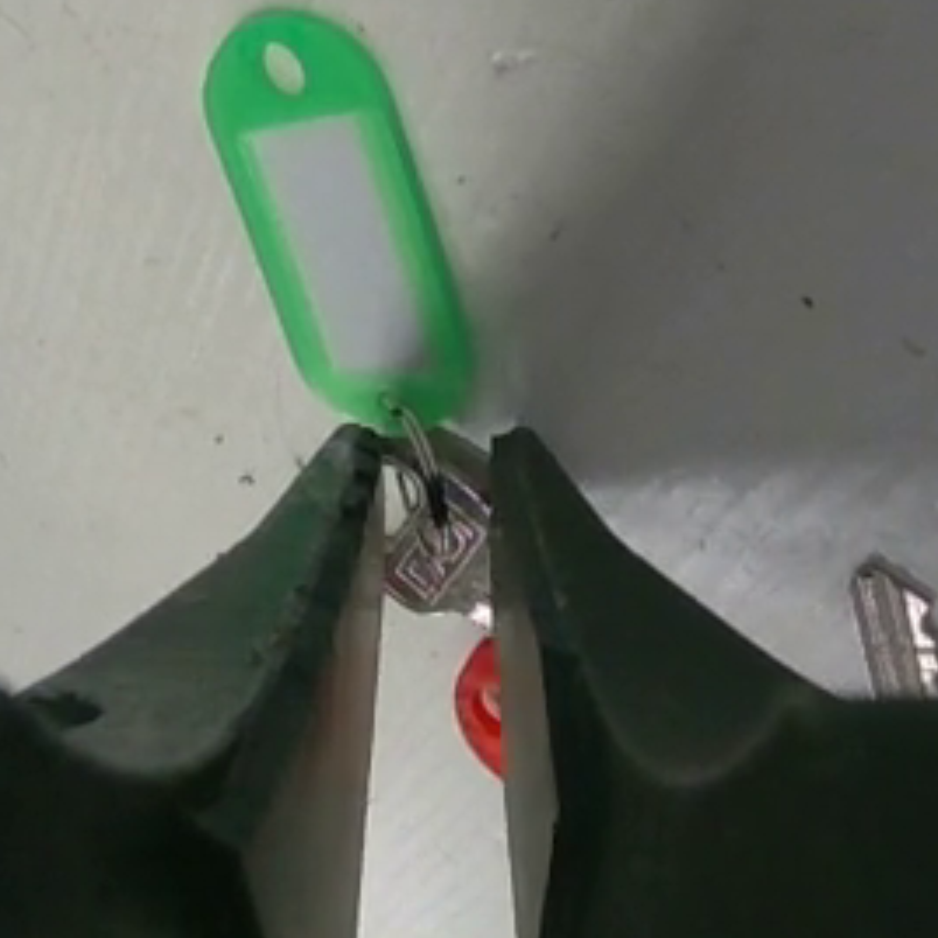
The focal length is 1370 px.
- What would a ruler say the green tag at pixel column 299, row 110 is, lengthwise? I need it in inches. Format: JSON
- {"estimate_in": 1.8}
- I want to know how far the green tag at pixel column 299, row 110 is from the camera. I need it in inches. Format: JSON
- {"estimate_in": 5.6}
